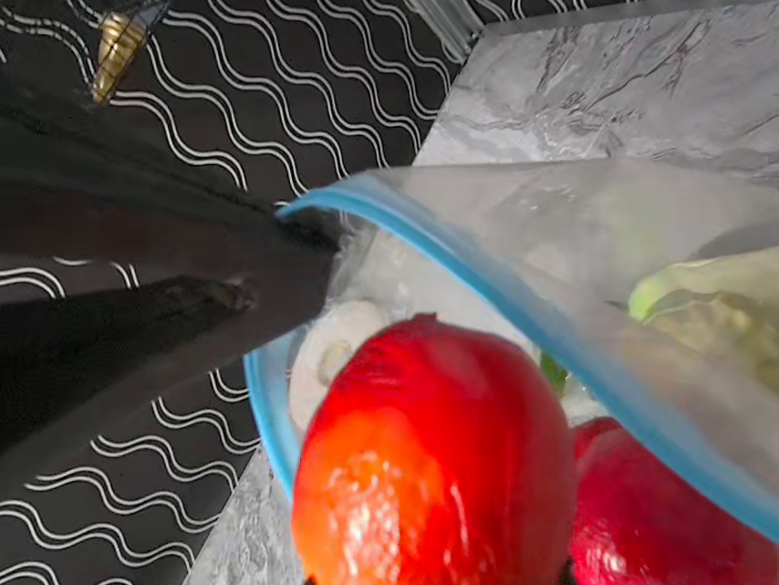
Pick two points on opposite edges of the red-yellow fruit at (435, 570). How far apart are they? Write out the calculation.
True size ≈ 3.6 cm
Endpoints: (301, 561), (557, 579)
Apparent size = √((557 - 301)² + (579 - 561)²) = 257 px
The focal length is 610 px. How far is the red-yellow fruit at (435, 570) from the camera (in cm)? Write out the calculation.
Distance = focal length · true size / apparent size = 610 · 3.6 / 257 = 8.5 cm
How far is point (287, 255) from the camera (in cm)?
10.6
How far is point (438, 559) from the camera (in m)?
0.078
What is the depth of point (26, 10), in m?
0.471
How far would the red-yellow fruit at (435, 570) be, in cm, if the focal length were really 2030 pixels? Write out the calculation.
Distance = focal length · true size / apparent size = 2030 · 3.6 / 257 = 28.4 cm
